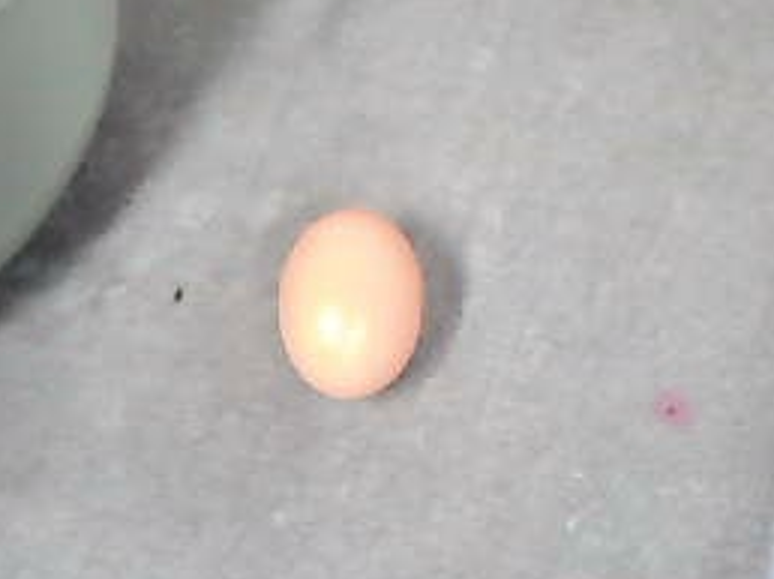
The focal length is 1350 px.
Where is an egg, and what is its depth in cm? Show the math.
Location: (355, 277)
Edge pixels: (352, 211), (352, 397)
Span in pixels = 397 - 211 = 186 px
True span ≈ 5.5 cm
Distance = focal length · true span / span in pixels = 1350 · 5.5 / 186 = 39.9 cm
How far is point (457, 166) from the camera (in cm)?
43.7
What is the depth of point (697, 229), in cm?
41.1
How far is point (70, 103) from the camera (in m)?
0.419
